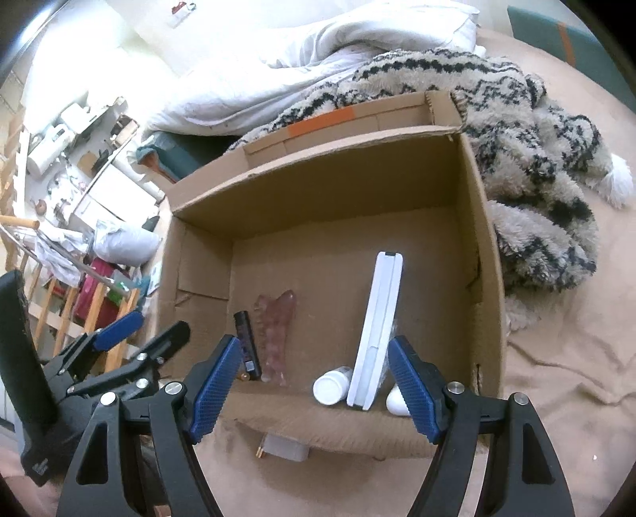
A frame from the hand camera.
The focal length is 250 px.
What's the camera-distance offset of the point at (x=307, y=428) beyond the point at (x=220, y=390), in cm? 5.6 centimetres
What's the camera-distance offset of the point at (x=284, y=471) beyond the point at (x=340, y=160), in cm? 2.9 centimetres
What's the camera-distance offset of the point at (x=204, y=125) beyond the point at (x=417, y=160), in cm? 28.7 centimetres
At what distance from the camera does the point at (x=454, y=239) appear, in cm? 19.8 centimetres
